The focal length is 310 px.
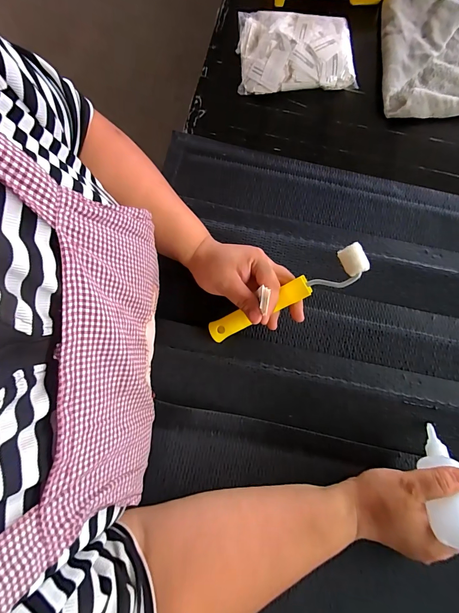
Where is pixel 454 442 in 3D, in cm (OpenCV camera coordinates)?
(27.4, 16.2, 38.3)

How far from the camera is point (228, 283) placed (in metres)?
0.352

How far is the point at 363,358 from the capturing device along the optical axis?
406 millimetres

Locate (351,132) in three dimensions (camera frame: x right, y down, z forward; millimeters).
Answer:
(189, -270, 450)

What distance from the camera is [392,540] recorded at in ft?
1.052

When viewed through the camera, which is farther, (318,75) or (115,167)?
(318,75)

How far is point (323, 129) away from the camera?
1.484 feet

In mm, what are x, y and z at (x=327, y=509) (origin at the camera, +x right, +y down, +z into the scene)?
(98, 196, 325)

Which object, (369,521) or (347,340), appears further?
(347,340)

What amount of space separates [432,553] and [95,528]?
0.986ft

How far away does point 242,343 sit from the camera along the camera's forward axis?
0.413m

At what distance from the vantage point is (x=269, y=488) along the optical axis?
0.364 metres

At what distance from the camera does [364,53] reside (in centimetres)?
45.0

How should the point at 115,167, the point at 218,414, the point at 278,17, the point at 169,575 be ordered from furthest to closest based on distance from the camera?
1. the point at 278,17
2. the point at 218,414
3. the point at 115,167
4. the point at 169,575

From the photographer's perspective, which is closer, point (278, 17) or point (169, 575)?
point (169, 575)

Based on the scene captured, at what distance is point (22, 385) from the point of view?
201 millimetres

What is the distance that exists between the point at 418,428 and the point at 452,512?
97 mm

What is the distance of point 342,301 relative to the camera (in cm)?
41.5

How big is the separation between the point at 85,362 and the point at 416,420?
1.241ft

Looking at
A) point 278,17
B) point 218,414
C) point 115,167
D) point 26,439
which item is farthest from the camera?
point 278,17

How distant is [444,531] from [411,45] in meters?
0.622

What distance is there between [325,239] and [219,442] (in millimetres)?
295

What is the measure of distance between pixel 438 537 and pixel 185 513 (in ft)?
0.789
